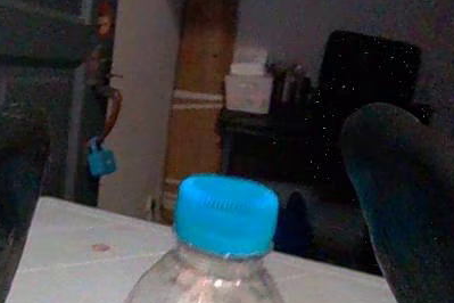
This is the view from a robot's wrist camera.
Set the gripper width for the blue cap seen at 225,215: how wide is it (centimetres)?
2.8 centimetres
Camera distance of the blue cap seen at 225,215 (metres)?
0.121 metres
